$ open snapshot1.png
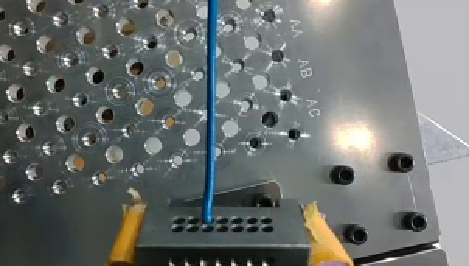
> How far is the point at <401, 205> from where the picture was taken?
9.4 inches
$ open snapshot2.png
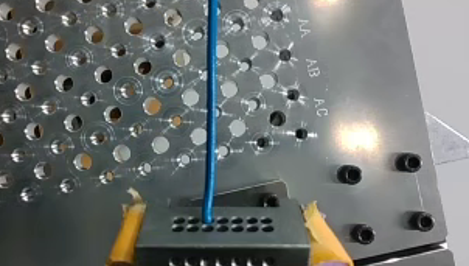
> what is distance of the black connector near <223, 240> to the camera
4.2 inches
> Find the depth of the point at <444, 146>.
10.1 inches
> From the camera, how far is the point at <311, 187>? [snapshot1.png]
9.3 inches
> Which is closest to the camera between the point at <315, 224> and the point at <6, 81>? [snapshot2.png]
the point at <315, 224>
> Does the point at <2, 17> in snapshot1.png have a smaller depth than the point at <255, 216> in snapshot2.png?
no
